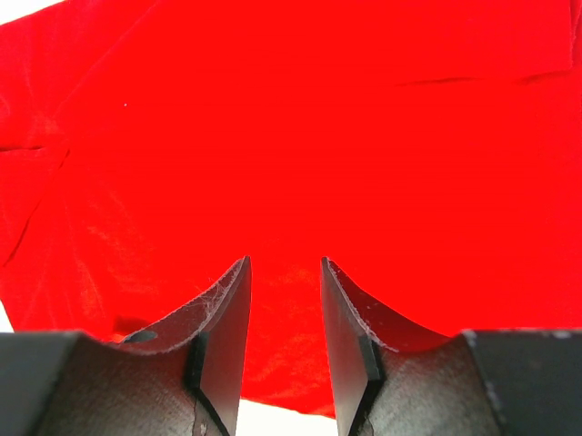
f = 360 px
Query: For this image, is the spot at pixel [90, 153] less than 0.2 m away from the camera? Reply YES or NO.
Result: NO
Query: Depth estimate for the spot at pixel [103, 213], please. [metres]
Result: 0.334 m
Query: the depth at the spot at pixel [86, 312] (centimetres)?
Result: 37.5 cm
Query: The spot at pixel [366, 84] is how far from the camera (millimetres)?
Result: 211 mm
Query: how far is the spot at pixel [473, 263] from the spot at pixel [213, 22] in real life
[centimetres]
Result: 22.9 cm
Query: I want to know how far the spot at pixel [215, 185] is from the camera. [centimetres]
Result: 27.4 cm
